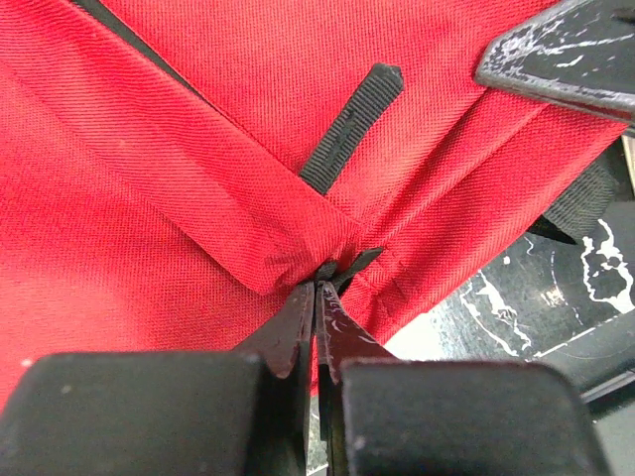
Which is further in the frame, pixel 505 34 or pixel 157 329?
pixel 157 329

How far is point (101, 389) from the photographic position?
0.106 ft

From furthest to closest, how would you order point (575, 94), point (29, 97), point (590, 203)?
point (590, 203), point (29, 97), point (575, 94)

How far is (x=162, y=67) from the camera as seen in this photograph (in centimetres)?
12.6

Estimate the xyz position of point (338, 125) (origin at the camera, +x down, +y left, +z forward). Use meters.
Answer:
(-0.038, -0.006, 0.126)

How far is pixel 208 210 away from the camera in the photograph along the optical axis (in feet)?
0.462

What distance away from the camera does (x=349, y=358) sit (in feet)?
0.254

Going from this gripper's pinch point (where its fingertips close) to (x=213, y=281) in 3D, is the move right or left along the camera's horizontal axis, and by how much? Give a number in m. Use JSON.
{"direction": "left", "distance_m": 0.040}

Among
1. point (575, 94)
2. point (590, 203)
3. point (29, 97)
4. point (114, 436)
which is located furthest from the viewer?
point (590, 203)

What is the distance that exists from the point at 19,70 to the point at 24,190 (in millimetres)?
41

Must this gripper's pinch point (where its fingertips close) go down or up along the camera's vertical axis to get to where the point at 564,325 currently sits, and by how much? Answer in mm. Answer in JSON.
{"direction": "down", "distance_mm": 24}

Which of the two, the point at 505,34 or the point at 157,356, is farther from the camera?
the point at 505,34

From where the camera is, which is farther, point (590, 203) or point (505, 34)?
point (590, 203)

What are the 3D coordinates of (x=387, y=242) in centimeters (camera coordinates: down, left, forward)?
(0.0, -2.7, 15.3)

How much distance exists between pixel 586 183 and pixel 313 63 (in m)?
0.124

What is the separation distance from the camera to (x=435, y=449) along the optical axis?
0.029m

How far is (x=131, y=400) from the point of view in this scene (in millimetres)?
32

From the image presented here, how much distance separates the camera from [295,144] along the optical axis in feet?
0.445

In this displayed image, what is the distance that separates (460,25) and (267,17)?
0.064 meters

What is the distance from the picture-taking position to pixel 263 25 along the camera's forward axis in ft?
0.419

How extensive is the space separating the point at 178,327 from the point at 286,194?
69 mm

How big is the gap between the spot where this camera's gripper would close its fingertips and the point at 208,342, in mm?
48

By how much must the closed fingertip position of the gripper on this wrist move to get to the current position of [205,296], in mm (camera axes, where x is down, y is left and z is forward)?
(2, 43, 5)

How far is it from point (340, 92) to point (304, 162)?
0.027 metres

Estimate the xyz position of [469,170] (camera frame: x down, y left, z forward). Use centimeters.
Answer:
(-2.5, -5.3, 13.6)

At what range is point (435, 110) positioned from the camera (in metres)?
0.129

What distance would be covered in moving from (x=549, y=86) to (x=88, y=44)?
14.4cm
